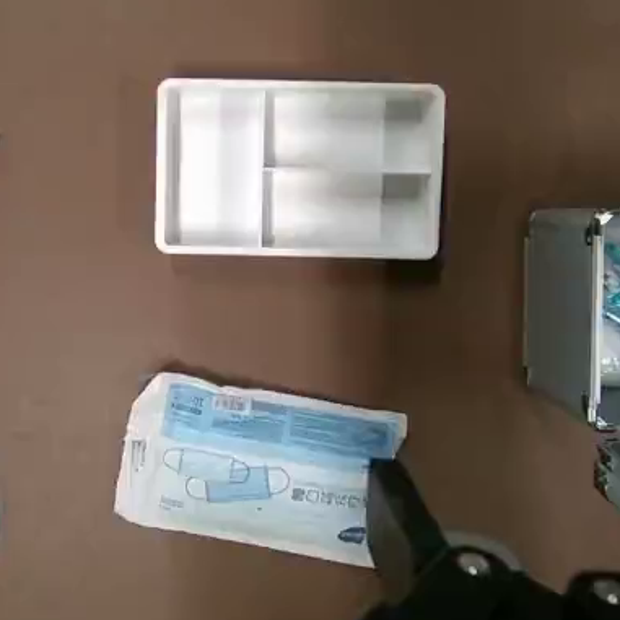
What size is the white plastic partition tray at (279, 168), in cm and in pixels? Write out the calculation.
Actual size ≈ 23.9 cm
Opposite edges: (156, 165), (441, 172)
Size in pixels = sqrt((441 - 156)^2 + (172 - 165)^2) = 285 px
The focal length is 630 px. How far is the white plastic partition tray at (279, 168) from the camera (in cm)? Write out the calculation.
Depth = focal length * actual size / size in pixels = 630 * 23.9 / 285 = 52.8 cm
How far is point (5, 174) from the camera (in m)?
0.561
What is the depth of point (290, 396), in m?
0.562
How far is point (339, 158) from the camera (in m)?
0.553
